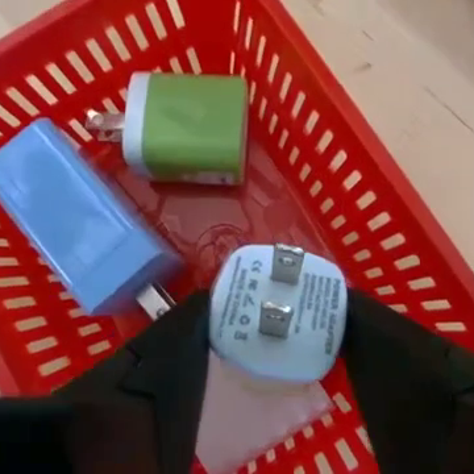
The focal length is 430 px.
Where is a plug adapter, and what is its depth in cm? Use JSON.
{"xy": [277, 316], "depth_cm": 9.8}
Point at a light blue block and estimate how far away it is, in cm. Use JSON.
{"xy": [107, 257], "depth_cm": 11.9}
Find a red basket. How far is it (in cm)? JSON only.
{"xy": [327, 198], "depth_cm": 14.4}
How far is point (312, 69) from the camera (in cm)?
11.3
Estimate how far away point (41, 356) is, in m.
0.12
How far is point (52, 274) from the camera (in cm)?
14.7
